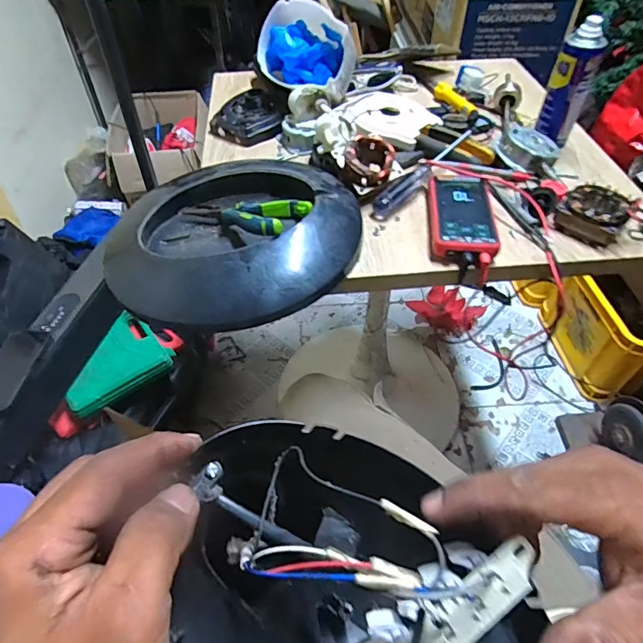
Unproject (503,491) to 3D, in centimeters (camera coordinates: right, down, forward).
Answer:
(8.4, 7.8, 21.5)

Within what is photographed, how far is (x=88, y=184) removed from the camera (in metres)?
1.755

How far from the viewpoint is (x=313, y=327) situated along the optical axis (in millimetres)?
1456

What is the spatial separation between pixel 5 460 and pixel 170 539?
823mm

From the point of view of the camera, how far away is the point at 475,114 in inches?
28.43

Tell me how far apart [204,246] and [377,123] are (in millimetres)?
334

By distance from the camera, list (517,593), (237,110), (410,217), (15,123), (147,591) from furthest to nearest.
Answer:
(15,123)
(237,110)
(410,217)
(517,593)
(147,591)

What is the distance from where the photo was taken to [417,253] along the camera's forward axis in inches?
21.81

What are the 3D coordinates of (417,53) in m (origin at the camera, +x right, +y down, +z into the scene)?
(0.174, -0.486, 0.845)

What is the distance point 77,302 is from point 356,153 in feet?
2.187

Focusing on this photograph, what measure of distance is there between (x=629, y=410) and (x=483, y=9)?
3.107 ft

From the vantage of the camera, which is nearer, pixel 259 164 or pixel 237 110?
pixel 259 164

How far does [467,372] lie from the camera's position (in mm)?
1314

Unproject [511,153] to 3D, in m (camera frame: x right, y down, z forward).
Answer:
(0.266, -0.236, 0.655)

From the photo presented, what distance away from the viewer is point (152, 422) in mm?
1055

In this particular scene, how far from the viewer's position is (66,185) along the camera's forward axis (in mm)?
1678

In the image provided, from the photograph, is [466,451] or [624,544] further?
[466,451]

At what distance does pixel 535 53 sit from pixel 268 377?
1064 mm

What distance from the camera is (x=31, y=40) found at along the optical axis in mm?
1529

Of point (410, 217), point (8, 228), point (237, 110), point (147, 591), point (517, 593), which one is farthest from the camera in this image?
point (8, 228)

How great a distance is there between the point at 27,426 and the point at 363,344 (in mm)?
696

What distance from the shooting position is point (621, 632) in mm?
200

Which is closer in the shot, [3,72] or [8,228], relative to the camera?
[8,228]
